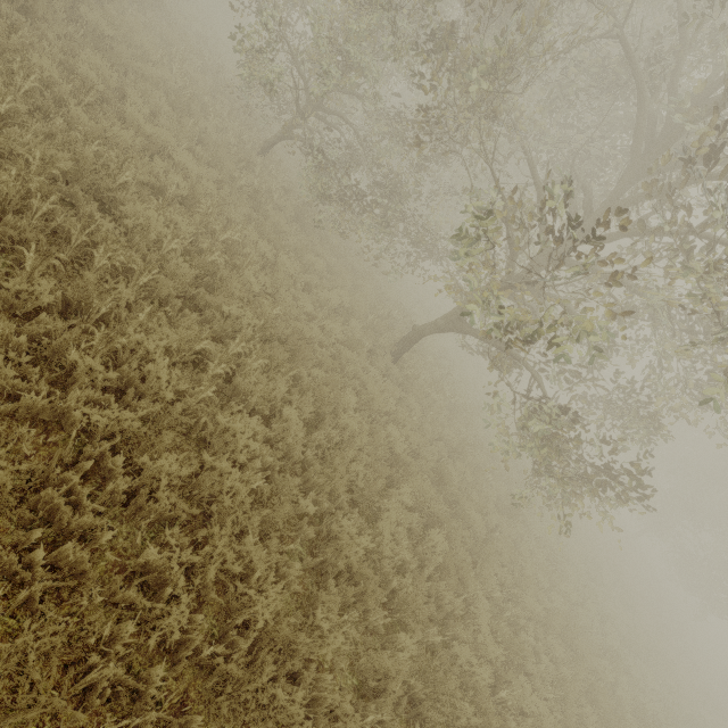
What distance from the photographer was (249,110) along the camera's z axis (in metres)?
13.5

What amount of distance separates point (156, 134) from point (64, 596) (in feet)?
26.9

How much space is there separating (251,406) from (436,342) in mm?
12959

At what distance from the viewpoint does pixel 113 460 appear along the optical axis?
359 centimetres

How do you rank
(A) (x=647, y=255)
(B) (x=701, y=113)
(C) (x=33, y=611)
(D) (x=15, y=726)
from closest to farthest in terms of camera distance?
1. (D) (x=15, y=726)
2. (C) (x=33, y=611)
3. (A) (x=647, y=255)
4. (B) (x=701, y=113)

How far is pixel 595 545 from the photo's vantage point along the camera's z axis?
677 inches

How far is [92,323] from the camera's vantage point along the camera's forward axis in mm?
4520

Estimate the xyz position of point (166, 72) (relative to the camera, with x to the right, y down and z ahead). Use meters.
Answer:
(-5.40, -7.98, 9.96)

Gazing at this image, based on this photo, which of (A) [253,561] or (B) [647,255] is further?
(B) [647,255]

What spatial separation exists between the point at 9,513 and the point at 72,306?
248cm

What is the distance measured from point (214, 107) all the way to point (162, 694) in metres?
13.3

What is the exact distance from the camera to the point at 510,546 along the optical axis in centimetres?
937

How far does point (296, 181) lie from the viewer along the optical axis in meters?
13.4

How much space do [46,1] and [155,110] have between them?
239cm

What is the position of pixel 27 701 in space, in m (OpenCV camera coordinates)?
(-2.05, 2.06, 2.22)

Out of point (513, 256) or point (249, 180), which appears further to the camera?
point (249, 180)

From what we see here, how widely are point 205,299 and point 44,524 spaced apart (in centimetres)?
399

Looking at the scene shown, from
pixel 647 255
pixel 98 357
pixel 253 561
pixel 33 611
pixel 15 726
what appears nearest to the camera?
pixel 15 726

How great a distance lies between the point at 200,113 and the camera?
425 inches

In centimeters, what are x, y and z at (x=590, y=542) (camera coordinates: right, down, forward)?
(1113, 873, 1786)

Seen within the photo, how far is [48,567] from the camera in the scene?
2711 millimetres

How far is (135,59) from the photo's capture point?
898 cm

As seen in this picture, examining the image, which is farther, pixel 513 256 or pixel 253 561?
pixel 513 256
